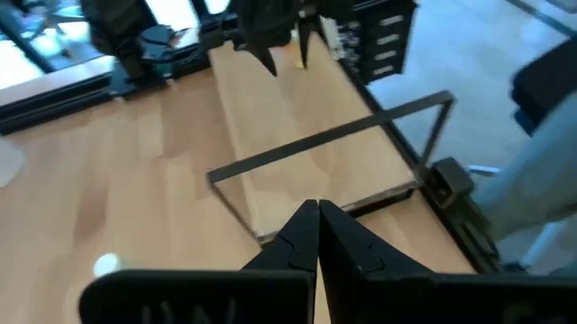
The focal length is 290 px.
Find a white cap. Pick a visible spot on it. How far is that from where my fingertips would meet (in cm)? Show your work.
Where the fingertips would meet: pixel (318, 216), depth: about 11.0 cm
White cap: pixel (105, 265), depth: about 31.7 cm
Ahead = object depth - fingertip depth = 31.7 - 11.0 = 20.7 cm
Right of the fingertips: about -21.4 cm
Down from the fingertips: about 9.1 cm
Distance = sqrt(ahead^2 + right^2 + down^2) = sqrt(20.7^2 + (-21.4)^2 + 9.1^2) = 31.1 cm
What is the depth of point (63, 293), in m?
0.37
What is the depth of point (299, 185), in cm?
35.9
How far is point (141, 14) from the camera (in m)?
0.52
